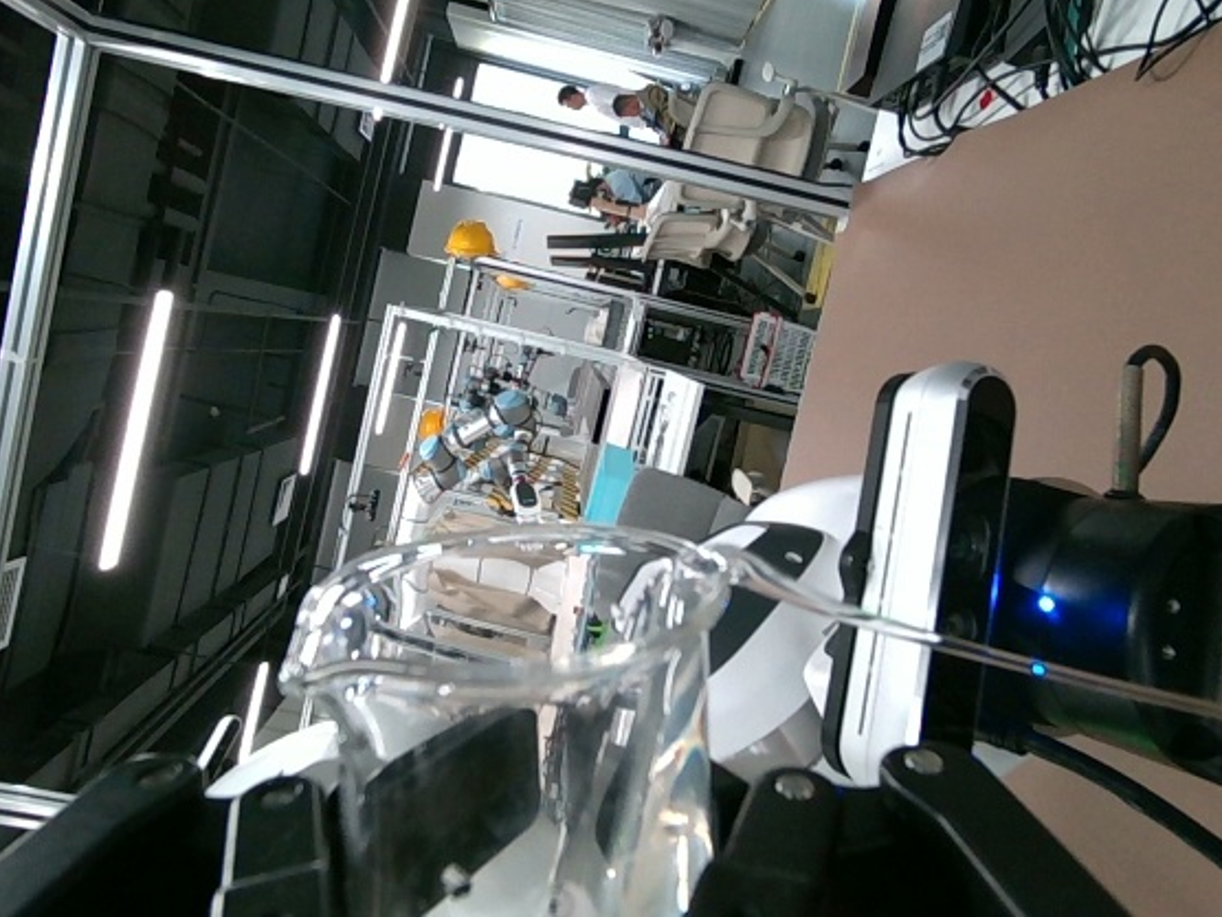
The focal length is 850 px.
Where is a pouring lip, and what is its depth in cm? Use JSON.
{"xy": [550, 676], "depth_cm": 10.3}
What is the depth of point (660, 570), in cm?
13.8
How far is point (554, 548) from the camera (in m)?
0.149
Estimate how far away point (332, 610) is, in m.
0.123
